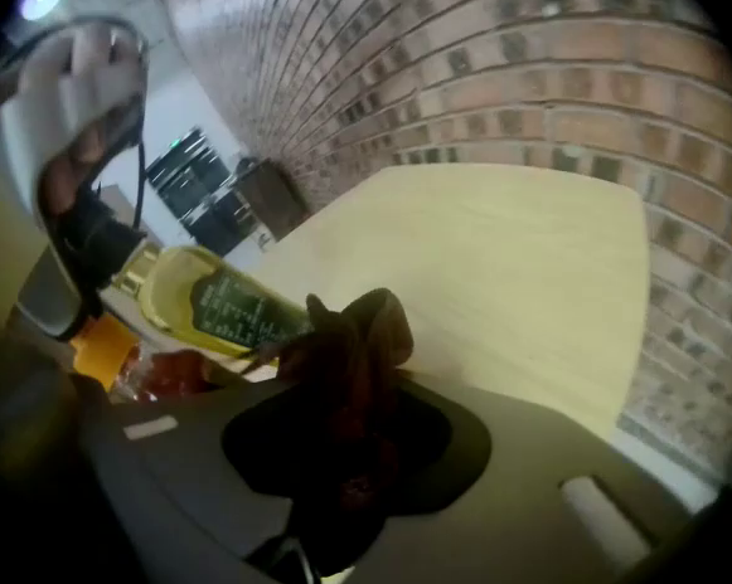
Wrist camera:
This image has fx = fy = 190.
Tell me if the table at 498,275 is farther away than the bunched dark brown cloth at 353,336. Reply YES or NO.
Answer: YES
